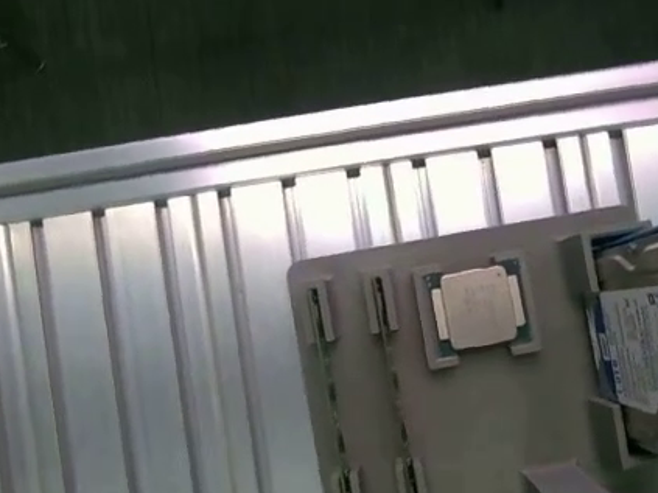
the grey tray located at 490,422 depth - 342 mm
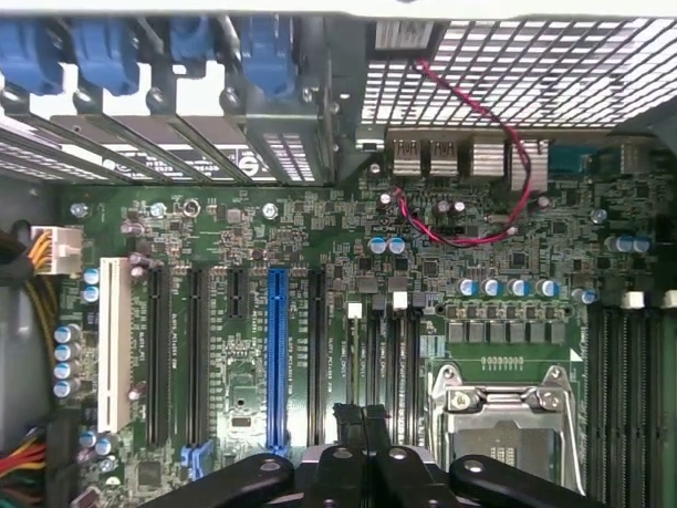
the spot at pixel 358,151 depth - 212 mm
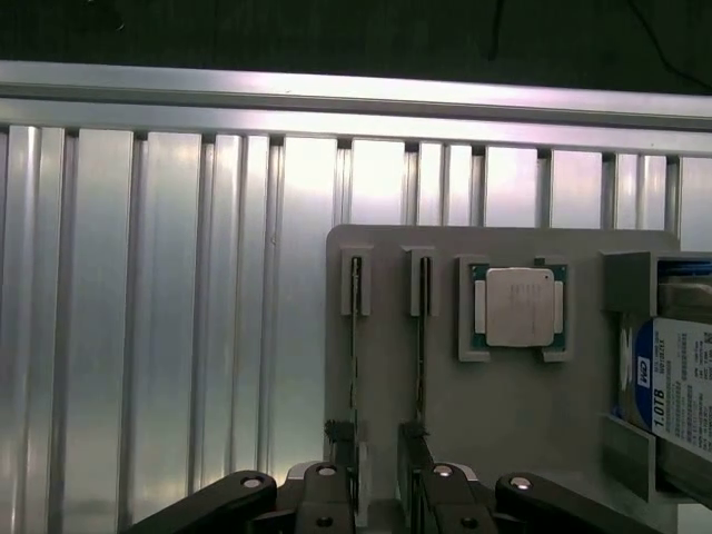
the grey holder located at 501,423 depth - 248 mm
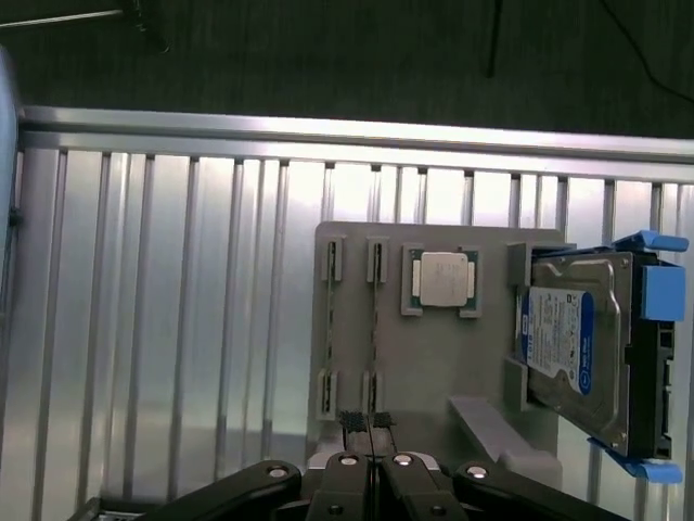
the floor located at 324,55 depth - 1216 mm
